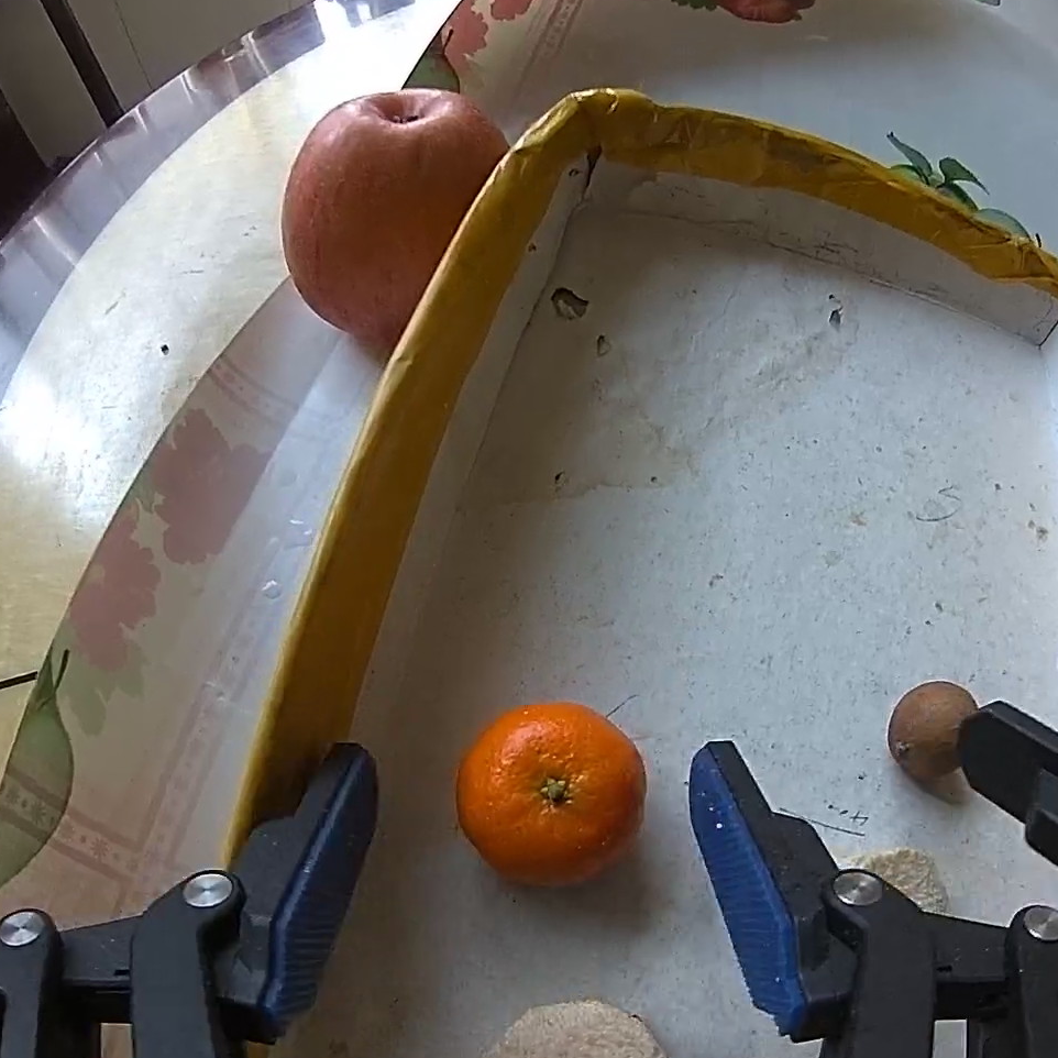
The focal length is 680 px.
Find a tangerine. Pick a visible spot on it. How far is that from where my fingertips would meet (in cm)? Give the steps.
Where the fingertips would meet: at (530, 758), depth ≈ 13.1 cm
Tangerine: at (550, 785), depth ≈ 11.4 cm
Ahead = object depth - fingertip depth = 11.4 - 13.1 = -1.7 cm
Right of the fingertips ≈ 0.3 cm
Down from the fingertips ≈ 0.1 cm
Distance = sqrt(ahead^2 + right^2 + down^2) = sqrt((-1.7)^2 + 0.3^2 + 0.1^2) = 1.7 cm
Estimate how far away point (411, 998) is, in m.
0.124
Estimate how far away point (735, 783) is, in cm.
10.3
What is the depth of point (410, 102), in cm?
14.7
